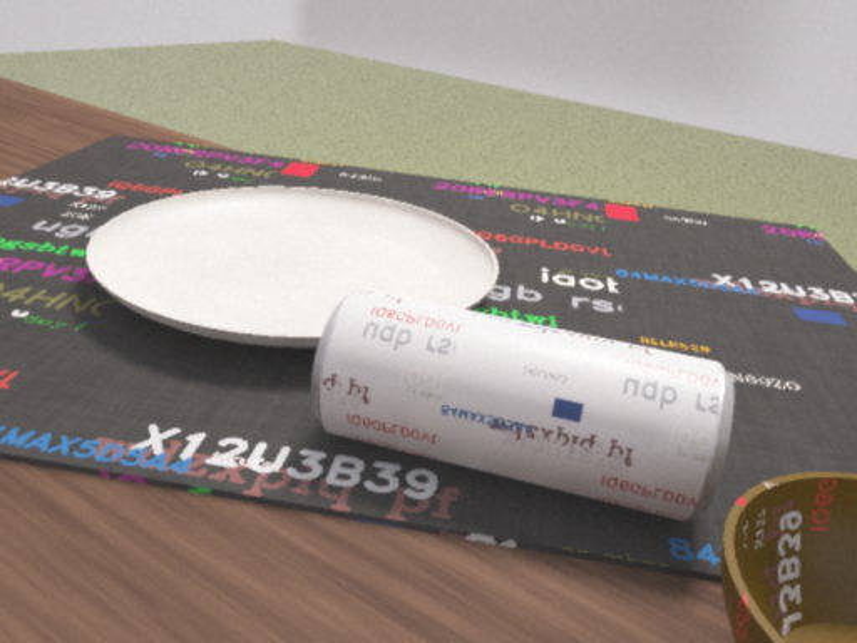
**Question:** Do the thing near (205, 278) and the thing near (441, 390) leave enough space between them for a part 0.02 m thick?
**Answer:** no

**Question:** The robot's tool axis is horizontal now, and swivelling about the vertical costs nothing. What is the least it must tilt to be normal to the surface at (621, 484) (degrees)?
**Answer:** 16

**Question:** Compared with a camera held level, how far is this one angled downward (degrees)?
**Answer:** 26

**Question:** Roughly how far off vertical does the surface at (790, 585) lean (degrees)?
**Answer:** 35

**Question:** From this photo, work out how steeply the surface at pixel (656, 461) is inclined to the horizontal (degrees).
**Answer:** 79

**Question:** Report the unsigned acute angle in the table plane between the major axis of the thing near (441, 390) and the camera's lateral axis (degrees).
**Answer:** 16

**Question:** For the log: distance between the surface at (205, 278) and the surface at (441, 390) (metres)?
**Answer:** 0.19

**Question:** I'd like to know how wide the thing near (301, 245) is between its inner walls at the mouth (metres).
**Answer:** 0.20

